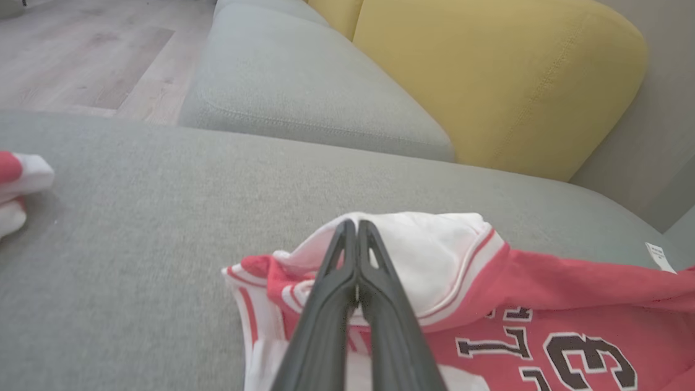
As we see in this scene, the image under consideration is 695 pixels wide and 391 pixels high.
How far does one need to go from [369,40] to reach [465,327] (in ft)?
4.337

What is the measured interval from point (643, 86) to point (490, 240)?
79.4 cm

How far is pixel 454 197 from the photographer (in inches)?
14.24

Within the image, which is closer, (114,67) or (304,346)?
(304,346)

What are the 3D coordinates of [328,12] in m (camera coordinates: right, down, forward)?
(-0.111, -1.109, 1.838)

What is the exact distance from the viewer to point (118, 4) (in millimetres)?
2102

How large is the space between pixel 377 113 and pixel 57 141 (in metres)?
0.497

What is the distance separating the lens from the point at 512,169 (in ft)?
2.215

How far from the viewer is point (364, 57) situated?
1069 millimetres

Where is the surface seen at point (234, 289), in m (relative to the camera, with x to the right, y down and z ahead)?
(-0.066, 0.056, 0.177)

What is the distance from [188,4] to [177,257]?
3364mm

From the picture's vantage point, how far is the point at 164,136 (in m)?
0.320

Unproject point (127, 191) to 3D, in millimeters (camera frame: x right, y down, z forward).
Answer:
(-169, -3, 233)

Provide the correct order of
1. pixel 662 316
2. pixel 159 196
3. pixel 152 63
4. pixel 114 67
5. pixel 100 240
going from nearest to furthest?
pixel 100 240 < pixel 159 196 < pixel 662 316 < pixel 114 67 < pixel 152 63

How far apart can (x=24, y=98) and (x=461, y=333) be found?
1384 millimetres

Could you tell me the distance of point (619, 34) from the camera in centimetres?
54.3

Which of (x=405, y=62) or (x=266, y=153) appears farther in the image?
(x=405, y=62)

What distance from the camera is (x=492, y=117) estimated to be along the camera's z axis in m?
0.656

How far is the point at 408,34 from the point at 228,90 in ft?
2.358

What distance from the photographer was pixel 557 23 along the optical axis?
1.828ft

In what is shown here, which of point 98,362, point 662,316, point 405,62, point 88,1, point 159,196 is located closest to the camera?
point 98,362

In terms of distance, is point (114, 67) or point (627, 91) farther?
point (114, 67)

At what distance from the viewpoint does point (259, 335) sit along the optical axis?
0.536 feet
